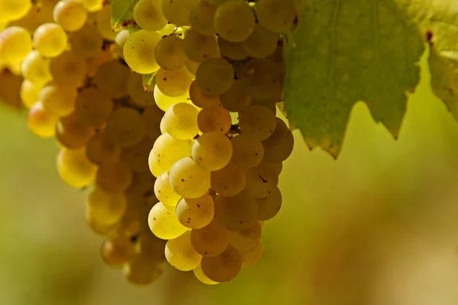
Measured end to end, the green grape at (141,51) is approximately 16 mm.
